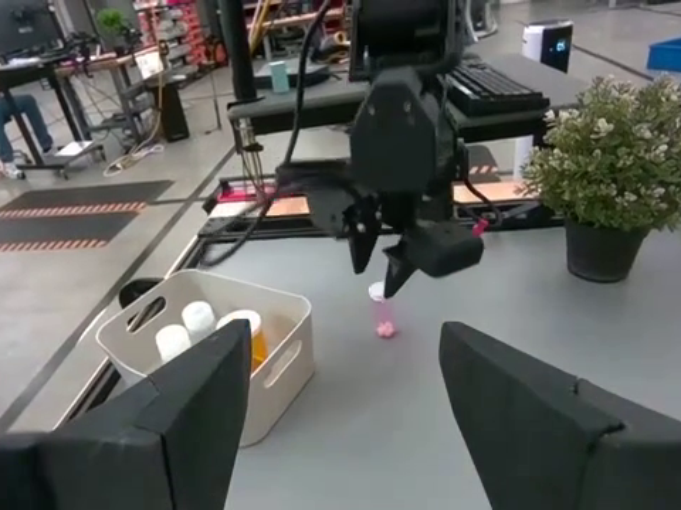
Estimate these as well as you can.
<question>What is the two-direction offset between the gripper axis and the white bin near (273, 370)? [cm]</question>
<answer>4.0 cm to the left / 17.4 cm down</answer>
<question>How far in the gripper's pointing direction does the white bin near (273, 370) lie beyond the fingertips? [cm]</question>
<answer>About 24.9 cm</answer>
